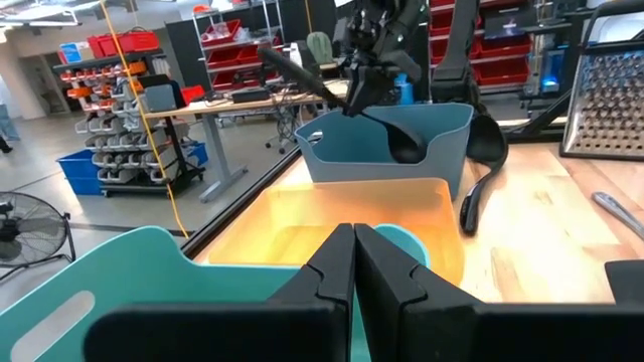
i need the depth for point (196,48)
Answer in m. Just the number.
5.62
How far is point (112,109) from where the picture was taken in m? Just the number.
3.09
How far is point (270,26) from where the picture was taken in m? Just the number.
5.10
